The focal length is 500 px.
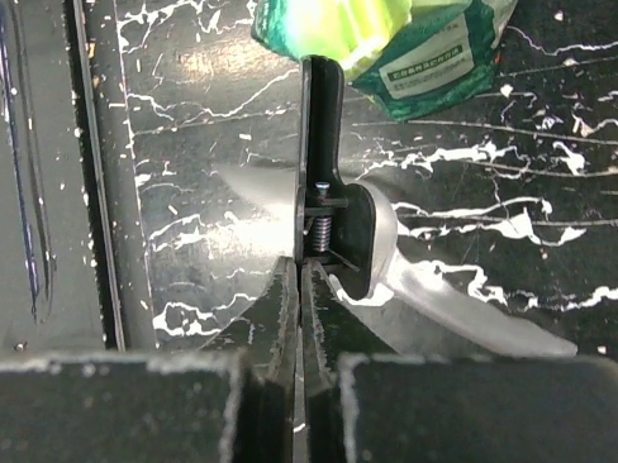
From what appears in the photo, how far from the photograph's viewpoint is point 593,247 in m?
0.281

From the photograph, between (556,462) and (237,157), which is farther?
(237,157)

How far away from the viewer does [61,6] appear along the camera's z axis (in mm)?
364

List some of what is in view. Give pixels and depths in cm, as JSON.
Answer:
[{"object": "black spring clip", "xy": [322, 154], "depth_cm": 14.7}]

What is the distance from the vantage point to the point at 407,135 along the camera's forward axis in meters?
0.304

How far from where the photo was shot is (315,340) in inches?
3.47

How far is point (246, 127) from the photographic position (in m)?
0.333

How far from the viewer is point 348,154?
0.315 metres

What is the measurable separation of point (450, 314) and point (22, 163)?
338 millimetres

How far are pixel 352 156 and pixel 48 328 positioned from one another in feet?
0.901

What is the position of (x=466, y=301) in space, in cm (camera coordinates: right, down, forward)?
(9.6, 4.3, 30.3)

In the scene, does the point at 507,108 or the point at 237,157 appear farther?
the point at 237,157

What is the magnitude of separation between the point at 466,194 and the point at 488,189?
0.041ft

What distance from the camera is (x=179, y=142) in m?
0.348

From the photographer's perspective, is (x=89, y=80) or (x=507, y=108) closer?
(x=507, y=108)

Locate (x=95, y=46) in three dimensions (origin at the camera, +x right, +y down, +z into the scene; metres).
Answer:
(-0.161, -0.140, 0.365)

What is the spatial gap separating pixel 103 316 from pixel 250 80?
8.29 inches

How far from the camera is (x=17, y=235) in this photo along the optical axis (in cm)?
39.1
